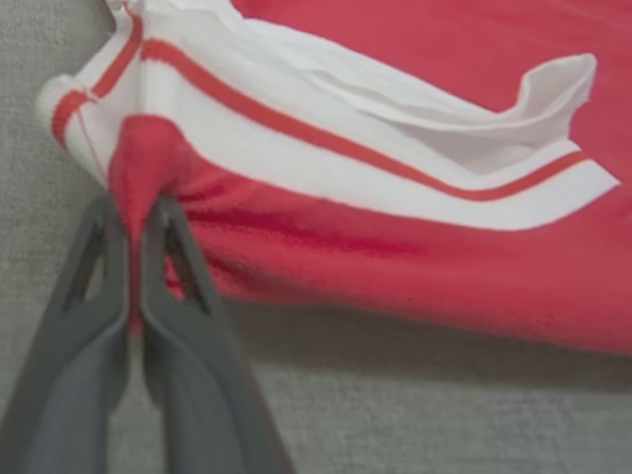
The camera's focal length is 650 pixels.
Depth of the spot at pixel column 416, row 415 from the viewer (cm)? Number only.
15.7
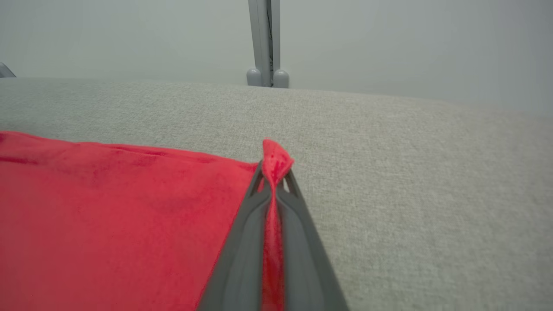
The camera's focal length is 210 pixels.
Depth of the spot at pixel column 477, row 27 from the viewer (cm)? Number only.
37.0
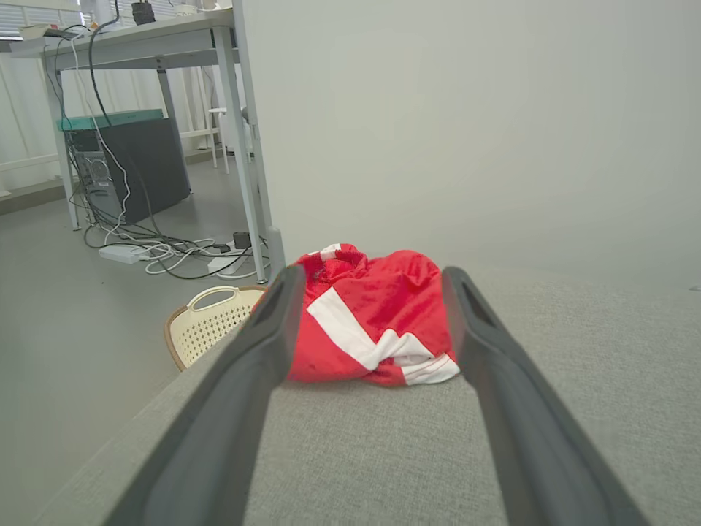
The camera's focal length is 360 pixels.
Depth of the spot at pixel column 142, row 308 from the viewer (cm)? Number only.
119.4
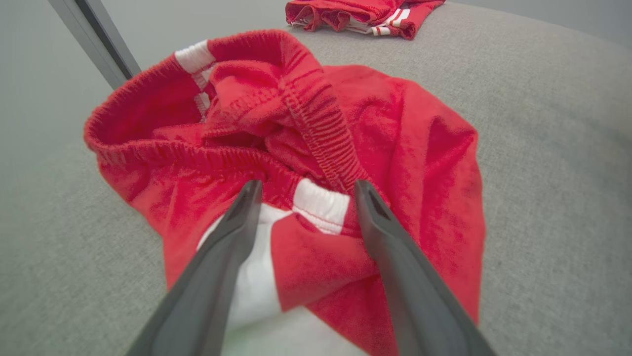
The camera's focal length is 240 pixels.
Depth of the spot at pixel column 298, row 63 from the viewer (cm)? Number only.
11.0
